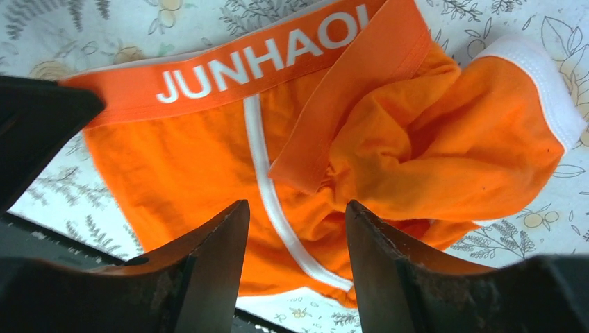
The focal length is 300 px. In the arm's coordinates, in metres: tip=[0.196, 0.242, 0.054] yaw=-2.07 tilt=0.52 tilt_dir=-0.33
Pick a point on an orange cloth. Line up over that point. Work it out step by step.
Orange cloth: pixel (408, 135)
Where the gripper would land: (300, 188)
Offset right in the picture ≈ 0.056 m
Offset up in the picture ≈ 0.031 m
Picture right, in the arm's axes = (cos(yaw), sin(yaw)) = (cos(-2.07), sin(-2.07)) = (-0.479, -0.878)
Picture up, in the arm's axes = (-sin(yaw), cos(yaw)) = (0.878, -0.479)
Move = offset right × picture right + offset up × picture up = 0.056 × (-0.479, -0.878) + 0.031 × (0.878, -0.479) = (0.000, -0.064) m
New position = tip + move = (0.196, 0.242) + (0.000, -0.064) = (0.196, 0.178) m
Length of the move = √(0.000² + (-0.064)²) = 0.064 m
Lined up before moving (within 0.02 m)? 0.064 ≥ 0.02, so no
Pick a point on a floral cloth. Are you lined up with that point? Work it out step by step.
Floral cloth: pixel (64, 36)
Where the gripper would land: (300, 188)
Offset right in the picture ≈ -0.145 m
Offset up in the picture ≈ 0.084 m
Picture right, in the arm's axes = (cos(yaw), sin(yaw)) = (cos(-2.07), sin(-2.07)) = (-0.479, -0.878)
Picture up, in the arm's axes = (-sin(yaw), cos(yaw)) = (0.878, -0.479)
Move = offset right × picture right + offset up × picture up = -0.145 × (-0.479, -0.878) + 0.084 × (0.878, -0.479) = (0.143, 0.087) m
New position = tip + move = (0.196, 0.242) + (0.143, 0.087) = (0.339, 0.329) m
Length of the move = √(0.143² + 0.087²) = 0.167 m
Lined up (within 0.02 m)? 0.167 ≥ 0.02, so no
